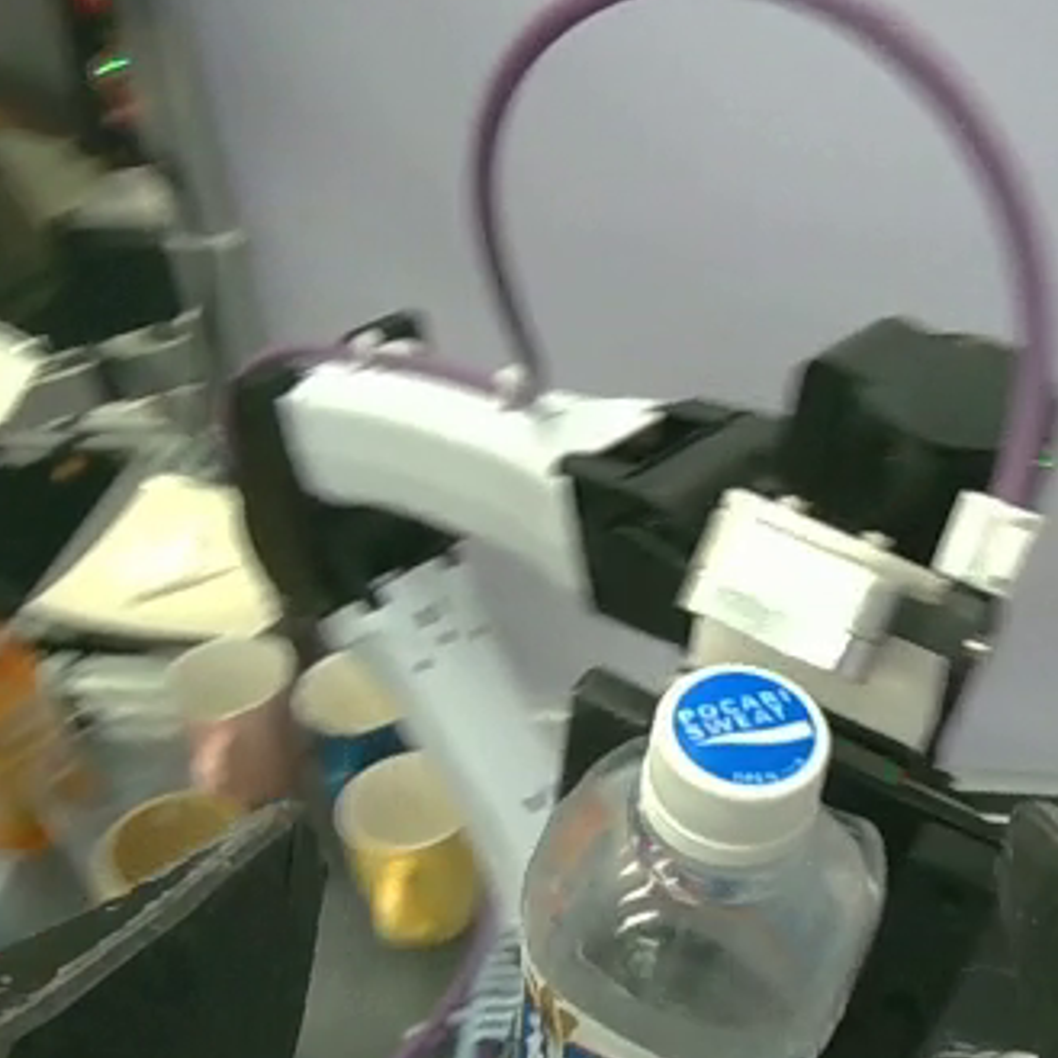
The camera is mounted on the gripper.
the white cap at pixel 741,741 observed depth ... 20.2 cm.
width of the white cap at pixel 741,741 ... 2.8 cm.
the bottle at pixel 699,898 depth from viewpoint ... 21.1 cm.
